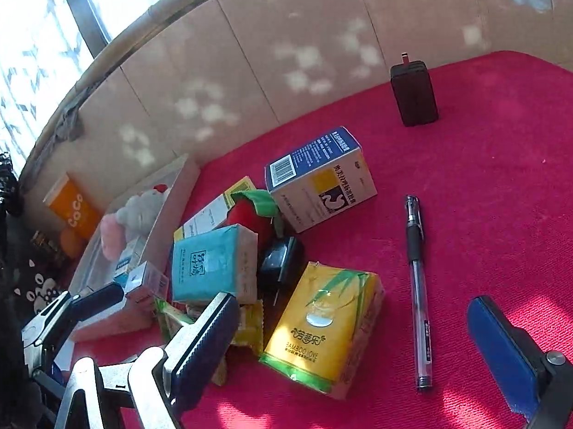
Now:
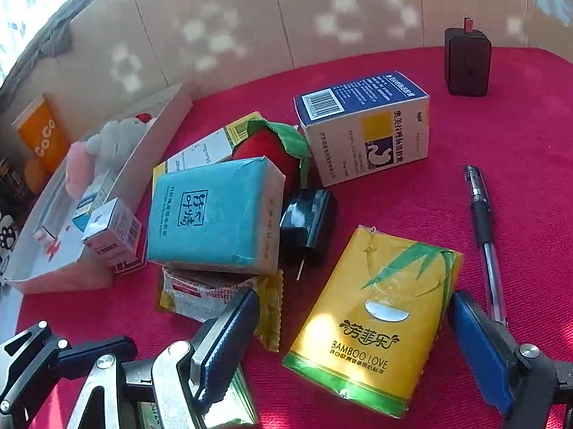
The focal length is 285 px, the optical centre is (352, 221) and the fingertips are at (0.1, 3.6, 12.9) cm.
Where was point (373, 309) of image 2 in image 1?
[310, 319]
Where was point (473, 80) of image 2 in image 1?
[420, 110]
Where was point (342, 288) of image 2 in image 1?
[294, 308]
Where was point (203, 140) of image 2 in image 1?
[209, 205]
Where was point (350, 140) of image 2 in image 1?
[306, 195]
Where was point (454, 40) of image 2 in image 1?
[395, 78]
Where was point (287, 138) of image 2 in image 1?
[259, 202]
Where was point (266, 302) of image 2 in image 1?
[253, 323]
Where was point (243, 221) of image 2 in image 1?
[227, 269]
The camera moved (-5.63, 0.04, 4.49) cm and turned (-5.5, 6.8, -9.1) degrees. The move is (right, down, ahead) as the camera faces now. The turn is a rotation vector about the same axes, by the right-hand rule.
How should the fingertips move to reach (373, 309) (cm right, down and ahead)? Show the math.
Same point in image 1: (310, 319)
Lens distortion: small
With the camera's turn undone = (310, 319) rotated by (5.5, -6.8, 9.1) degrees = (263, 281)
Disparity in x = 263 - 373 = -110 px
Pixels from centre = 263 - 352 = -89 px
Depth = (focal length * move right - pixels from centre * move ahead) / disparity = (285 * (-5.63) - (-89) * 4.49) / (-110) = (-1604.55 - (-399.61)) / (-110) = -1204.94 / (-110) = 11.0 cm
Right of the camera = (x - centre x) * depth / focal length = (373 - 352) * 11.0 / 285 = 0.8 cm
Down from the camera = (y - centre y) * depth / focal length = (309 - 221) * 11.0 / 285 = 3.4 cm
From the fingertips = (right, down, depth) - fingertips = (0.8, 3.4, 11.0) - (0.1, 3.6, 12.9) = (0.7, -0.2, -1.9) cm
Would the fingertips close on that exact spot? yes
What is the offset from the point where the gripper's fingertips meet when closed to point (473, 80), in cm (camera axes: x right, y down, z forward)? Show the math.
Same point in image 1: (420, 110)
Lens distortion: too large to triangulate
Depth ≈ 23.7 cm
Right of the camera ≈ 11.9 cm
Down from the camera ≈ -14.0 cm
From the fingertips = (right, down, depth) - fingertips = (11.9, -14.0, 23.7) - (0.1, 3.6, 12.9) = (11.8, -17.6, 10.8) cm
Would the fingertips close on that exact spot? no
